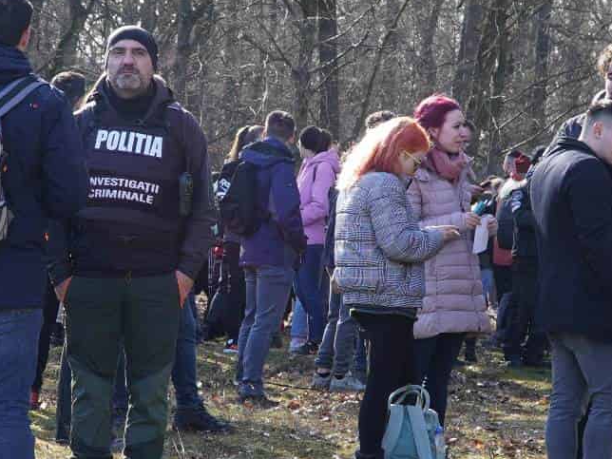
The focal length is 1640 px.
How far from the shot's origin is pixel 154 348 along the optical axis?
694 cm

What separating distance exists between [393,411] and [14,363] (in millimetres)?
2852

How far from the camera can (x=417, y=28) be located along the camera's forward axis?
2485 cm

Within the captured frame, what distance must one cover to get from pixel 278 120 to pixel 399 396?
4826 millimetres

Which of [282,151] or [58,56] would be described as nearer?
[282,151]

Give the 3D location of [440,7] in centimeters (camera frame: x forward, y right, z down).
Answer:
(2417, 196, -325)

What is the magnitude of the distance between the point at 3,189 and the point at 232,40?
67.0ft

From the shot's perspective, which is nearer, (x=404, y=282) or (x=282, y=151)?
(x=404, y=282)

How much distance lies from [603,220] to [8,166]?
8.96 feet

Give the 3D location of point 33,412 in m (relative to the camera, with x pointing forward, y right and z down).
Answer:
(10.43, -1.75, 1.18)

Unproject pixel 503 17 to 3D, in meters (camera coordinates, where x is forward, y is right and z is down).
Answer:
(22.41, 2.67, -2.87)

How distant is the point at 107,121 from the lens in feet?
22.8

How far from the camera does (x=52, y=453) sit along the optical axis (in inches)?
357

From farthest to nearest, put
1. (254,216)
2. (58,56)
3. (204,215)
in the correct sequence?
(58,56)
(254,216)
(204,215)

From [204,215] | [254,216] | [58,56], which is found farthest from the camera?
[58,56]

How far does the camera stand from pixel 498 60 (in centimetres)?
2325

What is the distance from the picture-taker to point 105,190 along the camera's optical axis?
269 inches

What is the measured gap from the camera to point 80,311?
22.6 ft

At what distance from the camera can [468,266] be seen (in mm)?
8391

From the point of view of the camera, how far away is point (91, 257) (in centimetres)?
685

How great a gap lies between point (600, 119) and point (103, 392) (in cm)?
249

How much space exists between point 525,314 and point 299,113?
745 centimetres
